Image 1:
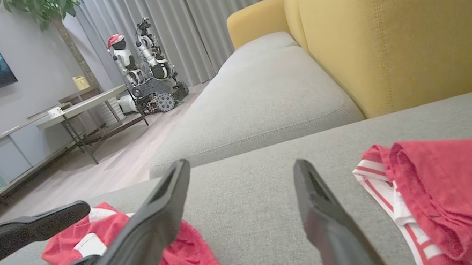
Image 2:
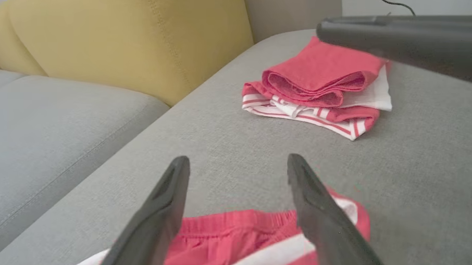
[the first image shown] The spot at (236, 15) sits 2.78m from the camera.
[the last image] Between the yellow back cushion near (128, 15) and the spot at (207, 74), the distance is 0.22m.
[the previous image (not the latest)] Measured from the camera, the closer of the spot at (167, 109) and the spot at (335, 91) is the spot at (335, 91).
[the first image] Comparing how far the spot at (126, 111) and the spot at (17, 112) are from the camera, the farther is the spot at (126, 111).
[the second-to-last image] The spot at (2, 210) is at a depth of 1.95m.
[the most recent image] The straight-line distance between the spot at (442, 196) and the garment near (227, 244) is 0.18m.
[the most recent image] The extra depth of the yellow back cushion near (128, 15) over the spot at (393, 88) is 0.24m.
